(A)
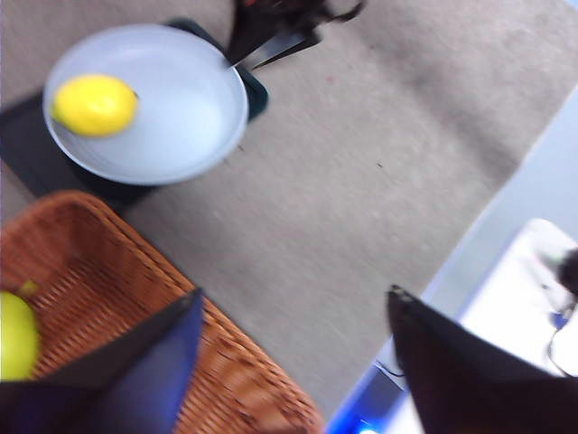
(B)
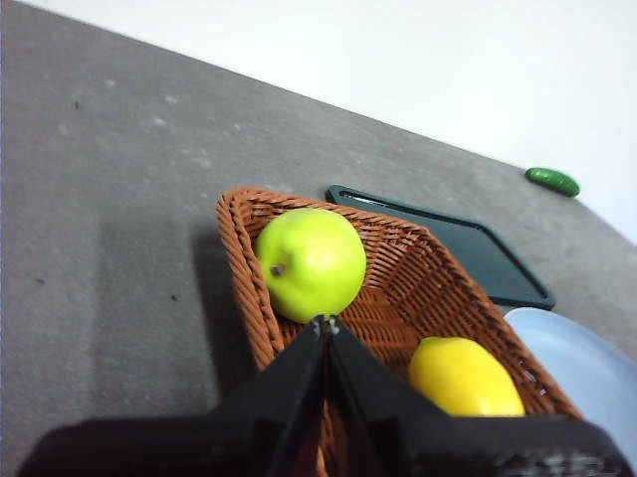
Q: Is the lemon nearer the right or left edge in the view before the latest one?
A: left
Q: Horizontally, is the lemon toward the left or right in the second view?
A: right
